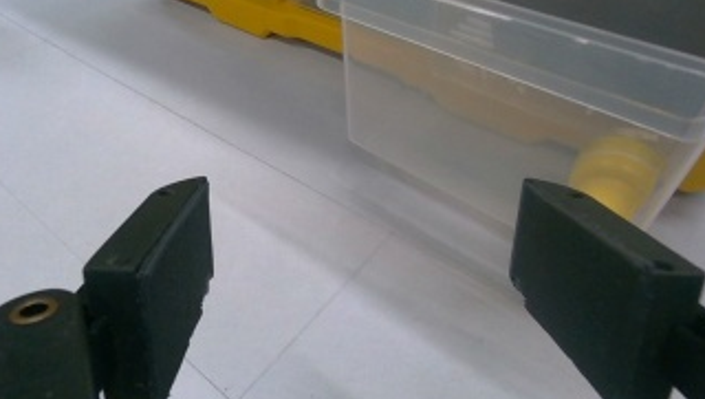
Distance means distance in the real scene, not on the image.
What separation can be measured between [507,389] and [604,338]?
95 mm

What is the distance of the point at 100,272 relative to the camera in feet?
0.212

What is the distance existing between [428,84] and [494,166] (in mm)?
37

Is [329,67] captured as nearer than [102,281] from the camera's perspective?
No

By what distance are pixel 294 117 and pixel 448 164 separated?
111 mm

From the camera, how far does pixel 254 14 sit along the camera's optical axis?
31.4cm

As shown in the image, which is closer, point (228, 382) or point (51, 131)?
point (228, 382)

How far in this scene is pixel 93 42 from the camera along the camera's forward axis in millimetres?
330

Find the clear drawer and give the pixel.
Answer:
(536, 56)

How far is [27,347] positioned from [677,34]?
0.217 m

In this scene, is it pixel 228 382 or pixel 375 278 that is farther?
pixel 375 278

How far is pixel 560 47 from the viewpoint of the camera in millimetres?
117

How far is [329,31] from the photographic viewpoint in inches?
11.33

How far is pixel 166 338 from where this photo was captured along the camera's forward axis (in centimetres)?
7.4

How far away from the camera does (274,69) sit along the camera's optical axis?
300mm

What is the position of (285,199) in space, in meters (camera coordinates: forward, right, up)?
(0.225, -0.032, 0.000)

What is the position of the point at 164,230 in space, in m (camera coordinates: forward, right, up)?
(0.076, -0.031, -0.005)

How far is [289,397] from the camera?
0.163 metres
